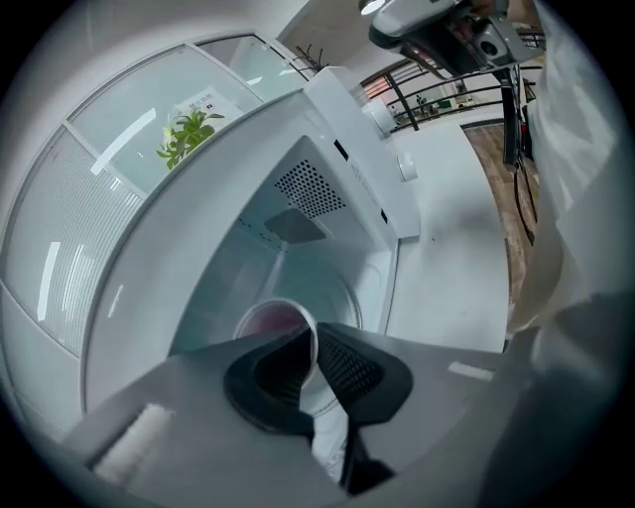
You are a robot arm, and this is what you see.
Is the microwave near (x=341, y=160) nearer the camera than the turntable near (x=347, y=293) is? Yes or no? yes
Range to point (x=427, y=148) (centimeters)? approx. 30.5 cm
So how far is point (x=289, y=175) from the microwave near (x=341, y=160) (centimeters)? approx. 5.5 cm
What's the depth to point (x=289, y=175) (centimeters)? approx. 14.4 cm
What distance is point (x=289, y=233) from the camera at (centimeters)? approx. 26.0 cm
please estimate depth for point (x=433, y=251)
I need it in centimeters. approx. 19.8 cm
